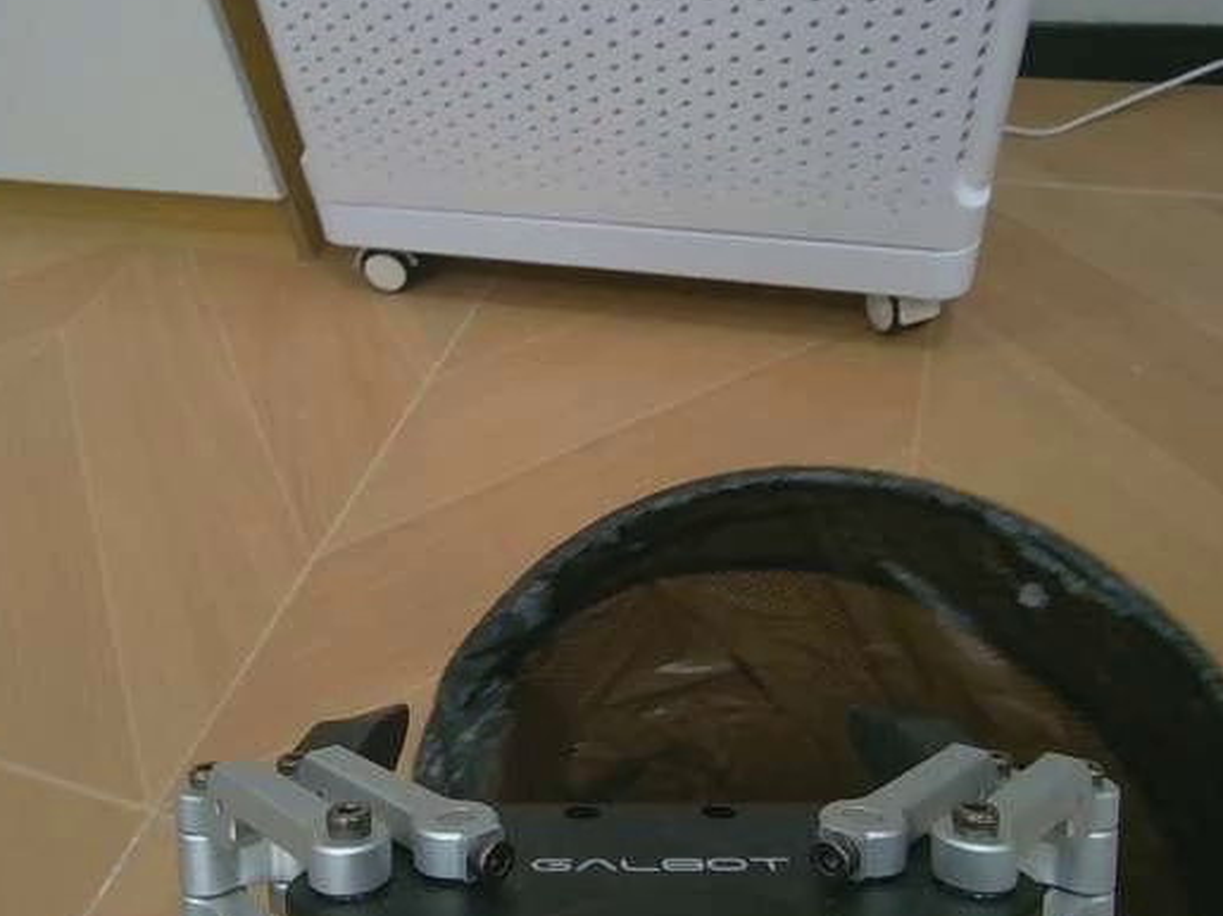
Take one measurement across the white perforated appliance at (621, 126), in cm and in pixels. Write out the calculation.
Real span ≈ 54.2 cm
Edge pixels: (300, 126), (1000, 126)
Span in the image = 1000 − 300 = 700 px
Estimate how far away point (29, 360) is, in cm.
88.3
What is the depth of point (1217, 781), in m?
0.260
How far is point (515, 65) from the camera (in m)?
0.683
